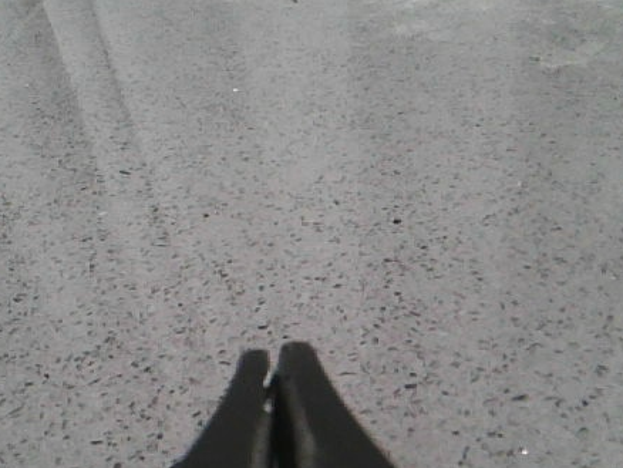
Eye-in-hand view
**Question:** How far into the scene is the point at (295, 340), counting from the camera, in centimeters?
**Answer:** 21.5 cm

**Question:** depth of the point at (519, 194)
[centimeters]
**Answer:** 27.7 cm

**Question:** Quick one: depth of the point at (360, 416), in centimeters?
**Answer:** 19.0 cm

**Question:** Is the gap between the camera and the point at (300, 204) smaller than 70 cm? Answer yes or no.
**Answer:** yes

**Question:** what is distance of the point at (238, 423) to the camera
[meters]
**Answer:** 0.088 m

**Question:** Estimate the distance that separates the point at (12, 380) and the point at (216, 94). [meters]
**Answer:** 0.216 m

